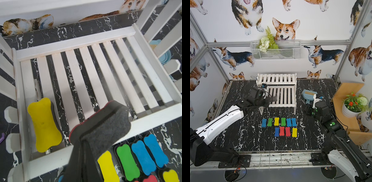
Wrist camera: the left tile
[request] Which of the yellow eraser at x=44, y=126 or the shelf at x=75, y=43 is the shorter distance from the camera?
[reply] yellow eraser
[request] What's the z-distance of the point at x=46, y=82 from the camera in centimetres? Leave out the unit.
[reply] 18.6
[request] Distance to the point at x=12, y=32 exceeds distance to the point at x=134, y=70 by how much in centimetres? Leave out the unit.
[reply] 15.7
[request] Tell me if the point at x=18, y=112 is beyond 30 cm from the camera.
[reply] no
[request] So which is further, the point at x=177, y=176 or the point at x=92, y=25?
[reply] point at x=92, y=25
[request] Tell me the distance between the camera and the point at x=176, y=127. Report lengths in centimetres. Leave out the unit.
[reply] 33.9
